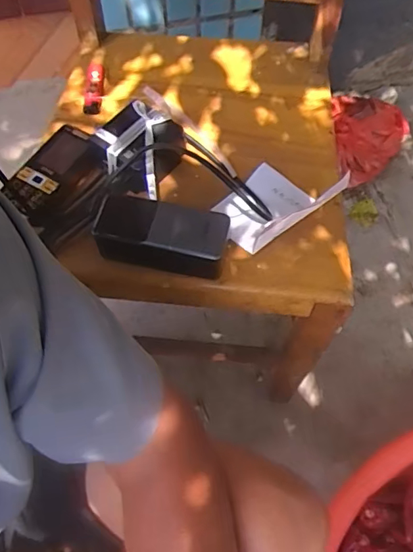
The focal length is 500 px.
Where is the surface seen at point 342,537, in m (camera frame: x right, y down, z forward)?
(0.159, 0.306, 0.591)

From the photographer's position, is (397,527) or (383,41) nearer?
(397,527)

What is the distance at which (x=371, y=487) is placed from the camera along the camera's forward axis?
0.607 metres

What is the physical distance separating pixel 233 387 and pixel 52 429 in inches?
24.99

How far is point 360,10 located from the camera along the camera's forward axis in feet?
3.362

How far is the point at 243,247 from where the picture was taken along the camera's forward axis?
52.6 cm

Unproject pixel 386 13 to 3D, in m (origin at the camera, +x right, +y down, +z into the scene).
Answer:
(0.381, -0.555, 1.039)

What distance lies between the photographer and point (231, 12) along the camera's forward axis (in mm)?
804

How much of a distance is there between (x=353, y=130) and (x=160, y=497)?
2.889 feet

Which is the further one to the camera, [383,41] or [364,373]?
[383,41]

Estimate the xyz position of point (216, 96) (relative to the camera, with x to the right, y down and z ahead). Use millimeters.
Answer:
(13, -229, 631)

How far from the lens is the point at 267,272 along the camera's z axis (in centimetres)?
51.9

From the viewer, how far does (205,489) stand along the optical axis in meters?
0.340

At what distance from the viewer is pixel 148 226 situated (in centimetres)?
49.0

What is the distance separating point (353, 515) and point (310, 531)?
262mm

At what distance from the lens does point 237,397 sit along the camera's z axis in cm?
88.6

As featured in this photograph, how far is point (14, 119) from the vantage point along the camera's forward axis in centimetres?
118.2

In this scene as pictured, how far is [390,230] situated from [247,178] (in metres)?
0.560

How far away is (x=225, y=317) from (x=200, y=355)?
24.7 cm

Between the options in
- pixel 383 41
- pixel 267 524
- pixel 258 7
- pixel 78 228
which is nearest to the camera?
pixel 267 524

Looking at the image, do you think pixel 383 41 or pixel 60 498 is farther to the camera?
pixel 383 41

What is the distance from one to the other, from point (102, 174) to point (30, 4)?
0.650 m

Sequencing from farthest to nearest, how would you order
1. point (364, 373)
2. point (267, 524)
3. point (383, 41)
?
1. point (383, 41)
2. point (364, 373)
3. point (267, 524)
